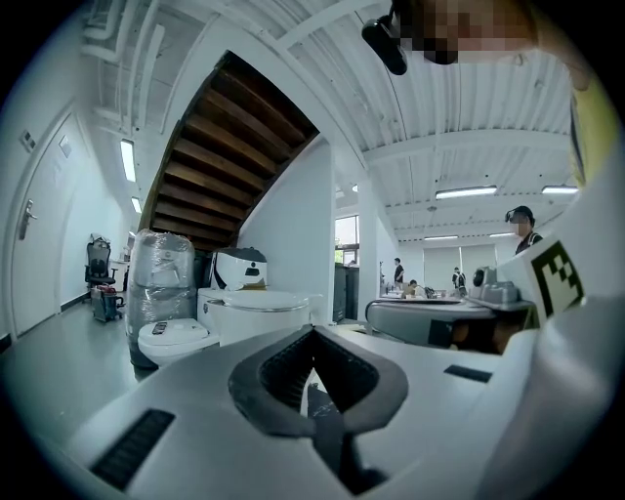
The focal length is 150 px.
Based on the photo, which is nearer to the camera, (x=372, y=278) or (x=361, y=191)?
(x=372, y=278)

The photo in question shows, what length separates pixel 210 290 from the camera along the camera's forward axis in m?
0.993

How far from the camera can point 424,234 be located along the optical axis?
12.166ft

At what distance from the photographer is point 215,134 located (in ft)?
3.600

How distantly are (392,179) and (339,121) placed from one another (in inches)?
63.88

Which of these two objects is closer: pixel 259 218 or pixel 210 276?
pixel 210 276

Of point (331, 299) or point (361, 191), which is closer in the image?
point (331, 299)

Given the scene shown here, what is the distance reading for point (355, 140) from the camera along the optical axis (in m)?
1.683

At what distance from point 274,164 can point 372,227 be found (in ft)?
5.173

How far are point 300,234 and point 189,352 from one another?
1.366 metres

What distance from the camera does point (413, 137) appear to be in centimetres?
142.9

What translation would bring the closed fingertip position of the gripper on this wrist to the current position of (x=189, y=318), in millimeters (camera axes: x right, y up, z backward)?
(-981, -487, -805)

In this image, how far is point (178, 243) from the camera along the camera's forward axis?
976 mm

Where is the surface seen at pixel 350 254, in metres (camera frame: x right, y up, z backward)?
(1.096, -0.094, -4.168)

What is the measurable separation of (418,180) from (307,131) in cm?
215.1

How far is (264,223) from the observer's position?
203.2cm

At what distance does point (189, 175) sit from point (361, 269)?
8.108 feet

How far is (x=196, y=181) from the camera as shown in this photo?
136.6 cm

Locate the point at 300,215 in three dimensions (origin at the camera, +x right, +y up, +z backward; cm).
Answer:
(-13.3, 40.4, -162.6)

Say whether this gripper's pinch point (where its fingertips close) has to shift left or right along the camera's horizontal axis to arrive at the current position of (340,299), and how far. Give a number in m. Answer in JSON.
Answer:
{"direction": "right", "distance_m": 0.342}

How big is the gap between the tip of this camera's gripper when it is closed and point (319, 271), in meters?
1.258

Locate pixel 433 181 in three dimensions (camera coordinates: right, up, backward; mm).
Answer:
(2086, 1211, -1981)

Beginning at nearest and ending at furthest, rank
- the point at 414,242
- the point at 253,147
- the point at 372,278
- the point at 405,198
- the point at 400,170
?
the point at 253,147 → the point at 372,278 → the point at 400,170 → the point at 405,198 → the point at 414,242

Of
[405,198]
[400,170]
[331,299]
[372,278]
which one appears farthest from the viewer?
[405,198]

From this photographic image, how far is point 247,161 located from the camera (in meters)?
1.538

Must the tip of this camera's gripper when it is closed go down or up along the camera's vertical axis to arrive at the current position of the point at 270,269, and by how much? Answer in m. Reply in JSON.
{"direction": "down", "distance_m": 0.170}

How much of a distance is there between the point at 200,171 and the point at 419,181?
344.0cm
